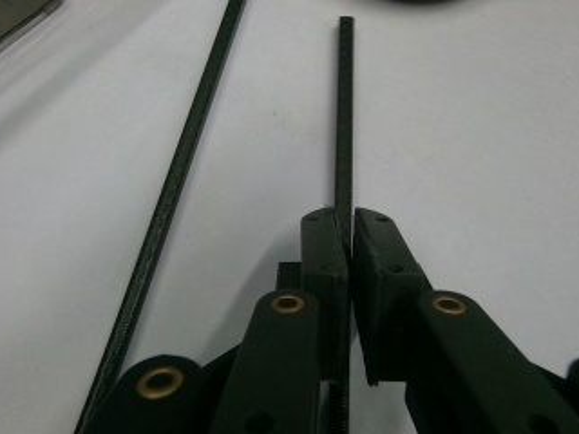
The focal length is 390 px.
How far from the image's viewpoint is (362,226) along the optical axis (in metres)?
0.090

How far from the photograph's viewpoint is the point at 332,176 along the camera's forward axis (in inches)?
4.95

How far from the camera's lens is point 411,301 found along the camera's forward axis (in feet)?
0.238

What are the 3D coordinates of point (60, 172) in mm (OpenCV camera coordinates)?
(-71, -14, 125)

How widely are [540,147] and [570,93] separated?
0.107 feet

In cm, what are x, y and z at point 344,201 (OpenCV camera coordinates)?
(1.7, -0.5, 11.9)

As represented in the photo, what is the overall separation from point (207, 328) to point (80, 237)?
4.6 cm

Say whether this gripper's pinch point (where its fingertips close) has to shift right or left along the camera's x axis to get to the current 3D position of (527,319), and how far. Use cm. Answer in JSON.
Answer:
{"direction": "right", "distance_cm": 5.1}

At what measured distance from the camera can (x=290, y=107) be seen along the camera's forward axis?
0.138 metres

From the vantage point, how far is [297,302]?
0.230 ft

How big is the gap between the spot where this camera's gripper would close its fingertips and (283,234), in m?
0.018

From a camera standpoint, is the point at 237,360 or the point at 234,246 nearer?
the point at 237,360

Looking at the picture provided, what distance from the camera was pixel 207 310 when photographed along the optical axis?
0.107 m

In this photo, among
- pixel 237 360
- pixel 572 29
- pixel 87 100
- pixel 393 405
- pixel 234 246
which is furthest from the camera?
pixel 572 29

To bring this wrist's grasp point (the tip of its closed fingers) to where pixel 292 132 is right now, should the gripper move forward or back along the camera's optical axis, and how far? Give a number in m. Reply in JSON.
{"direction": "forward", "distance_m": 0.020}

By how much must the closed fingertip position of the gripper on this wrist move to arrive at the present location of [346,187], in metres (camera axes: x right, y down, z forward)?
(0.003, -0.017, 0.010)

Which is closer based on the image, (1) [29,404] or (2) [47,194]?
(1) [29,404]

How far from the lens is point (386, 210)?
0.121 metres

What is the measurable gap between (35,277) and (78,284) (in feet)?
0.040

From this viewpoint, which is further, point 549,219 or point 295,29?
point 295,29

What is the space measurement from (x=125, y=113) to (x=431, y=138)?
4.13 inches

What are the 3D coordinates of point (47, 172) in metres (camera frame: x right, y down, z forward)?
(-0.074, -0.014, 0.125)

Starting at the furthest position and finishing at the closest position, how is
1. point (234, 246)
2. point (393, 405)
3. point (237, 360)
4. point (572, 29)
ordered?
point (572, 29) > point (234, 246) > point (393, 405) > point (237, 360)

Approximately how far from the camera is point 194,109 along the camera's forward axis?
0.445 feet

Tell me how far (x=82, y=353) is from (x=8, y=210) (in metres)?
0.050

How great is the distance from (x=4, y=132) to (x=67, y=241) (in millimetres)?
48

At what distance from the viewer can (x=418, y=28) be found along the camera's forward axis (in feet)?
0.519
